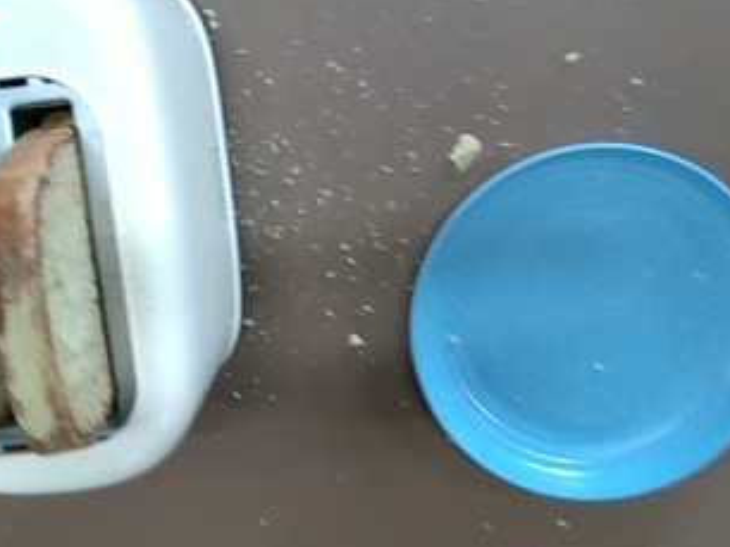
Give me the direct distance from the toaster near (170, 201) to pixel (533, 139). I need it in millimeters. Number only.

228

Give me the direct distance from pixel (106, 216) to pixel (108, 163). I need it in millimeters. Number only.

21

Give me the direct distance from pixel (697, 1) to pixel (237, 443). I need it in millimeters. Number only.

352

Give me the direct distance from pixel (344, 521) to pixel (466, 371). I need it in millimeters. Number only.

118

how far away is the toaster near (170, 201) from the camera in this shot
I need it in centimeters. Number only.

36

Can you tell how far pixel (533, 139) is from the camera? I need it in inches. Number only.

20

